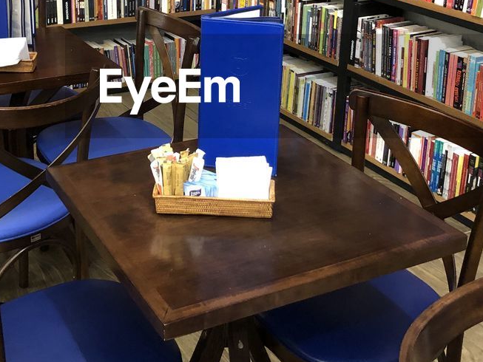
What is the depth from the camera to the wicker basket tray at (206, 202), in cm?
145.8
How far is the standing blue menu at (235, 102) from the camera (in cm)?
152.4
